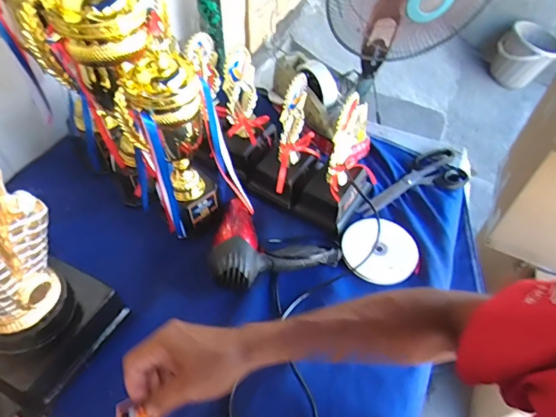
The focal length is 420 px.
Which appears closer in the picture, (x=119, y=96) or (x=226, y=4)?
(x=119, y=96)

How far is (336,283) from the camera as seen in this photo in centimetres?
57.3

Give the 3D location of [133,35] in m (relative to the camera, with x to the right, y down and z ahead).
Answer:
(-0.173, -0.207, 0.498)

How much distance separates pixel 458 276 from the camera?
2.467 feet

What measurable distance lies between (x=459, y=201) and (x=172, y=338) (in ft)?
1.651

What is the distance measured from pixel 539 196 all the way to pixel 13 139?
1.103 metres

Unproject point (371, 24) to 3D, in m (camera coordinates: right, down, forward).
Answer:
(0.221, -0.435, 0.988)

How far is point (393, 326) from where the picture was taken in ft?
1.350

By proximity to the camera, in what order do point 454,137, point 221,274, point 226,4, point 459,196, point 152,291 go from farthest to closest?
point 454,137 > point 226,4 > point 459,196 > point 152,291 > point 221,274

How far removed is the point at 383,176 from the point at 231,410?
0.434 m

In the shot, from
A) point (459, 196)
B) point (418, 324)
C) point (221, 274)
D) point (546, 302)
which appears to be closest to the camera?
point (546, 302)

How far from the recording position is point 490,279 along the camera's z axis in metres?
1.198

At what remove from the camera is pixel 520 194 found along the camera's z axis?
1030 mm

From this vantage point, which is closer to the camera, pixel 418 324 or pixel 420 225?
pixel 418 324

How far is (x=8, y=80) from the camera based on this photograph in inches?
24.25

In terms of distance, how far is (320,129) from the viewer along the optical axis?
72.2 cm

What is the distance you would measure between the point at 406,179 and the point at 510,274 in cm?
68.4

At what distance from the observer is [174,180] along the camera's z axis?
22.92 inches

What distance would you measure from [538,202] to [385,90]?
3.189 feet

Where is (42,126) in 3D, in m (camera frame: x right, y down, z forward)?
(-0.381, -0.132, 0.676)

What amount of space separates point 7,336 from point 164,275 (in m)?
0.211

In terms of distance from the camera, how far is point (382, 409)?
1.546 feet

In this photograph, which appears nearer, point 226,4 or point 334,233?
point 334,233
